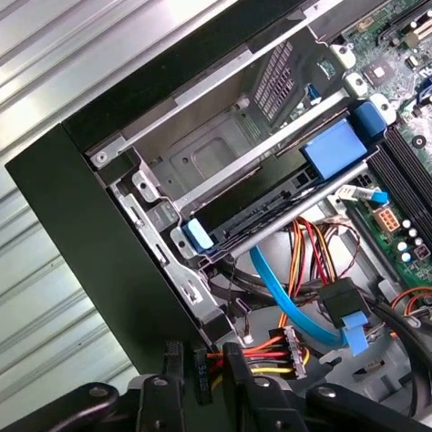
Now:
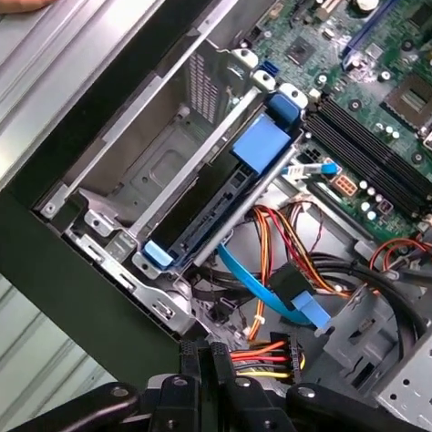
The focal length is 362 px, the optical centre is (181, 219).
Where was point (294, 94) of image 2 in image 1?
[383, 107]
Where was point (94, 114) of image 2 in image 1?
[173, 72]
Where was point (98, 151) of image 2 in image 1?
[166, 112]
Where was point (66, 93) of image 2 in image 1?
[129, 53]
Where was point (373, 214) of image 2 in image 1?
[407, 256]
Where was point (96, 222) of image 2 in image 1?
[142, 185]
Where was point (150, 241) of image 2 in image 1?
[194, 220]
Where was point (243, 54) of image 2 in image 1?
[342, 51]
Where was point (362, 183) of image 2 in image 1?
[405, 222]
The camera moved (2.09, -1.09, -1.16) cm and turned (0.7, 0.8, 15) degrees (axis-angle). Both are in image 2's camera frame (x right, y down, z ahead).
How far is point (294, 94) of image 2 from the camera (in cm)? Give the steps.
Match in image 1: (383, 107)
Lens distortion: small
Without the rotation = (383, 107) rotated by (-0.7, -0.8, -15) degrees = (341, 65)
Parallax in x = 341 − 294 = 47 px
Pixels from centre = 341 − 181 = 160 px
Depth = (focal length × move right − pixels from centre × move ahead) / parallax = (362 × 2.09 − 160 × (-1.16)) / 47 = (756.58 − (-185.6)) / 47 = 942.18 / 47 = 20.0 cm
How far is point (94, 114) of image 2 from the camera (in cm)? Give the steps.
Match in image 1: (173, 72)
Lens distortion: small
Without the rotation = (173, 72) rotated by (-0.7, -0.8, -15) degrees = (131, 85)
Parallax in x = 131 − 94 = 37 px
Pixels from centre = 131 − 181 = -50 px
Depth = (focal length × move right − pixels from centre × move ahead) / parallax = (362 × 2.09 − (-50) × (-1.16)) / 37 = (756.58 − 58) / 37 = 698.58 / 37 = 18.9 cm
